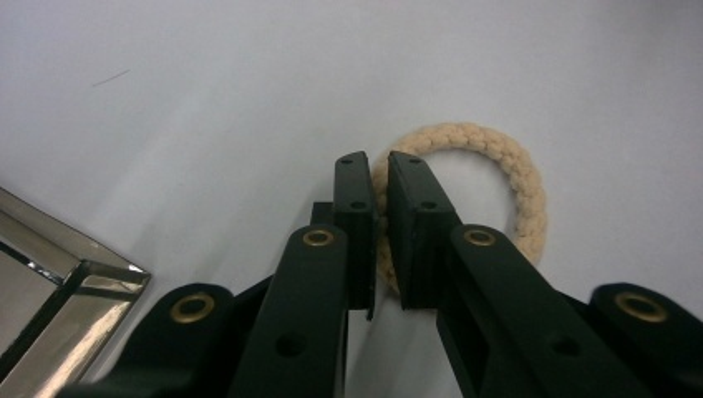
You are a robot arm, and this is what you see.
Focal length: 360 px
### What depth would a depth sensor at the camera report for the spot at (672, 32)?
Around 0.14 metres

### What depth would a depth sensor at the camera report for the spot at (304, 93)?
Around 0.13 metres

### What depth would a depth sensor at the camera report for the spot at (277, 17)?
Around 0.14 metres

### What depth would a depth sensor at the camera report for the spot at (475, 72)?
Around 0.13 metres

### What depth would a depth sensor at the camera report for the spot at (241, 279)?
Around 0.10 metres

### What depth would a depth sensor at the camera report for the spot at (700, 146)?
Around 0.12 metres

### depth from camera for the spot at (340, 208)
Around 0.08 metres

